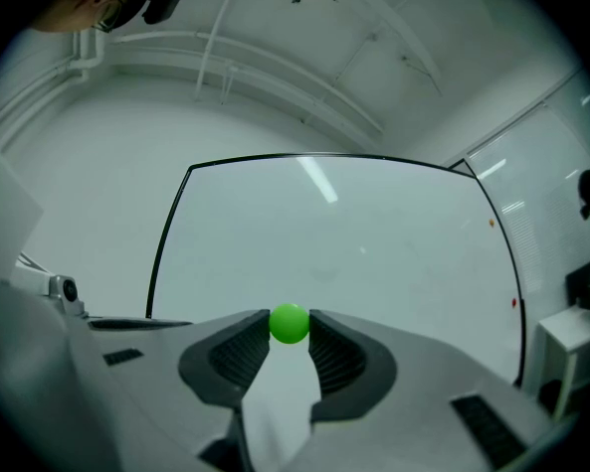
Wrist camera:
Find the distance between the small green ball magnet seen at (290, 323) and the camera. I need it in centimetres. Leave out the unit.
10.6
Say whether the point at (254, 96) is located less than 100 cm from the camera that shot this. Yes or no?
No.
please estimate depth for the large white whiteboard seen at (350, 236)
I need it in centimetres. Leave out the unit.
30.9
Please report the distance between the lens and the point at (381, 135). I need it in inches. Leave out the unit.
76.9
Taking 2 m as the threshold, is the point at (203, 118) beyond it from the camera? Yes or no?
No.
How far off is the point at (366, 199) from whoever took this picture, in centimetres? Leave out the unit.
34.8
